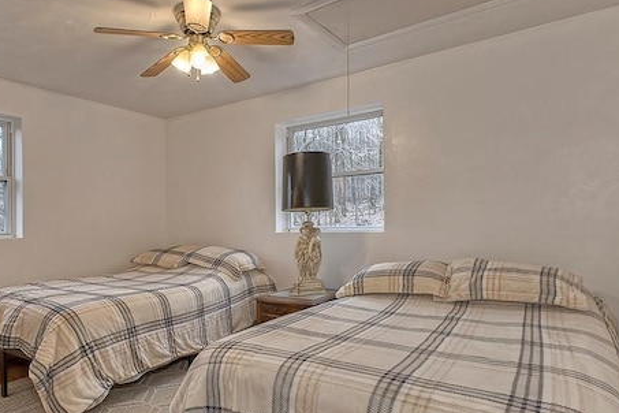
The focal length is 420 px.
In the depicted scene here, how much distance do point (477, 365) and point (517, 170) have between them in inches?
71.0

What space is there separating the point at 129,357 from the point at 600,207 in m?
2.87

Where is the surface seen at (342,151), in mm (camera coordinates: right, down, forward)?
(261, -457, 3643)

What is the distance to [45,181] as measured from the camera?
3388 mm

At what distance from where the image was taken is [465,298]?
2330 mm

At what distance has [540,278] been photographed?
7.49ft

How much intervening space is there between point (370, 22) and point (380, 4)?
0.21 meters

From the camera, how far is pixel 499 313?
2128 mm

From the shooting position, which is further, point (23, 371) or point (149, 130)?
point (149, 130)

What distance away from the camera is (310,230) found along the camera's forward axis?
3.17 metres

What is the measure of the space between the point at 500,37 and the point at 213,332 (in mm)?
2776

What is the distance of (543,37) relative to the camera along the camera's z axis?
9.25 ft

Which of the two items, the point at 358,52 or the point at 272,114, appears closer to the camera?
the point at 358,52

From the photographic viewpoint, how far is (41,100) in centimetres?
339

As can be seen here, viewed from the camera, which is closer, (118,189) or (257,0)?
(257,0)

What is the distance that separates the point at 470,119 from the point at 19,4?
2.78 metres

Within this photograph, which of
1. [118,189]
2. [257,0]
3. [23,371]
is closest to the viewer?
[257,0]

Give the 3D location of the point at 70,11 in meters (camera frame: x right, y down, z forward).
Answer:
(-1.31, -1.06, 2.26)

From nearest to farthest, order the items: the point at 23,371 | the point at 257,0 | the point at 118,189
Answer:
the point at 257,0
the point at 23,371
the point at 118,189

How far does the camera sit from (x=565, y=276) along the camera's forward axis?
2298mm

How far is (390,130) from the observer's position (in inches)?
130

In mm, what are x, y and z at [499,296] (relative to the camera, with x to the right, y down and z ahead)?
(983, 476, 2287)

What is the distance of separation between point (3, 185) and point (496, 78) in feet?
12.4
